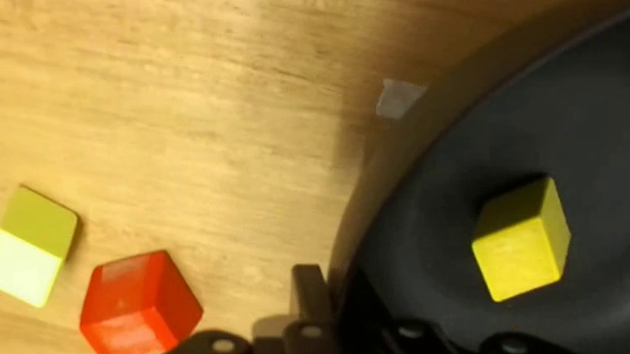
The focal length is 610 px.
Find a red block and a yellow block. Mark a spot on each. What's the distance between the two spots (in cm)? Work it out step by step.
Red block: at (139, 307), depth ≈ 25.0 cm
Yellow block: at (32, 246), depth ≈ 24.1 cm
Offset in the image plane ≈ 4.8 cm
Depth offset = 25.0 - 24.1 = 0.9 cm
Total distance = sqrt(offset in the image plane^2 + depth offset^2) = sqrt(4.8^2 + 0.9^2) = 4.9 cm
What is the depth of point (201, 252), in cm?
26.2
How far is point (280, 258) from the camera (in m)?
0.255
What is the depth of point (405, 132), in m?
0.139
